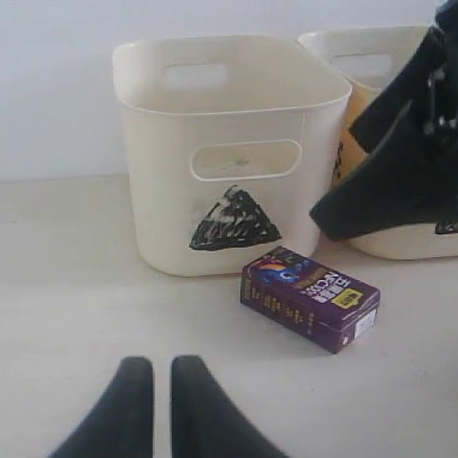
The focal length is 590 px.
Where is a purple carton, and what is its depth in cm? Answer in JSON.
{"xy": [316, 301], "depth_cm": 39.7}
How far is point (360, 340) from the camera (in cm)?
41.2
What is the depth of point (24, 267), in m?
0.507
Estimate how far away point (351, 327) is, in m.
0.390
